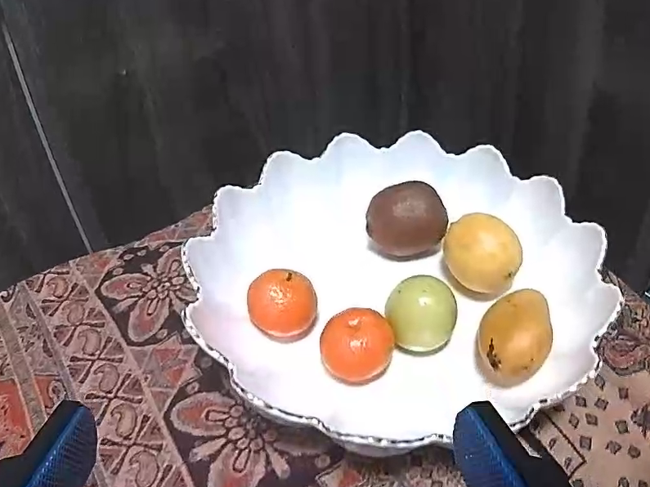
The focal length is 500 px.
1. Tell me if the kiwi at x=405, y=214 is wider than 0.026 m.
yes
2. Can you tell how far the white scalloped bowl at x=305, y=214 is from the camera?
0.398 m from the camera.
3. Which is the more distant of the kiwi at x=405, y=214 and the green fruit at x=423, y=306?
Farther: the kiwi
